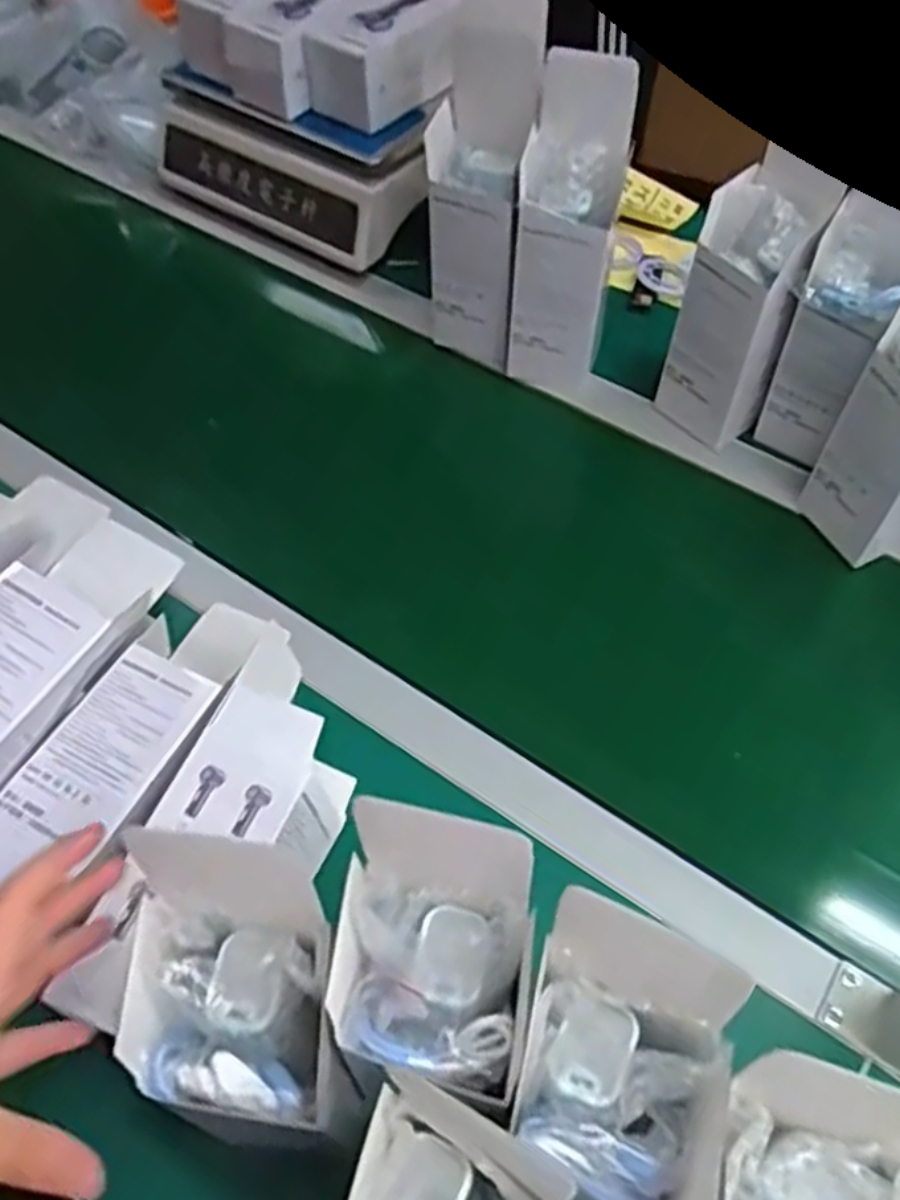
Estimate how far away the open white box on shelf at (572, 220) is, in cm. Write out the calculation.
Edges: (595, 53), (535, 387)
Physical span ≈ 26.9 cm
Span in pixels = √((595 - 535)² + (387 - 53)²) = 339 px
Focal length ≈ 920 px
Depth = focal length · physical span / span in pixels = 920 · 26.9 / 339 = 73.0 cm
